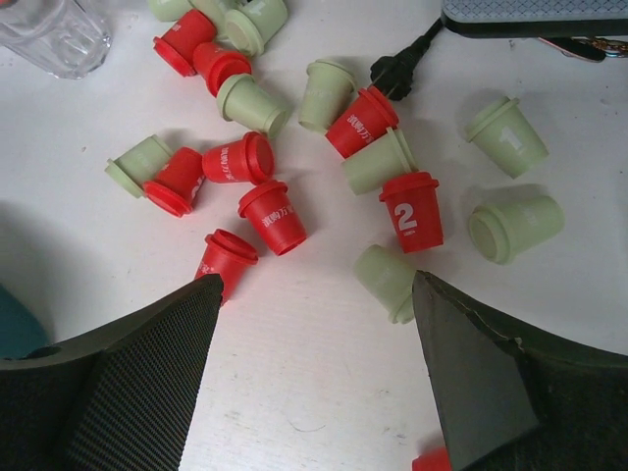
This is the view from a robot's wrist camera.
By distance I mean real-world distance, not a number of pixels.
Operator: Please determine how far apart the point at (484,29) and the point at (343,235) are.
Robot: ~15.0 centimeters.
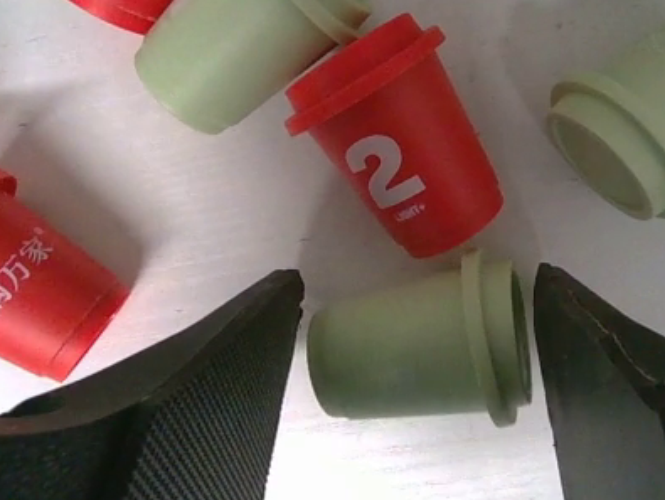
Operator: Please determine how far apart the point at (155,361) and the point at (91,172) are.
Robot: ~7.9 centimeters.
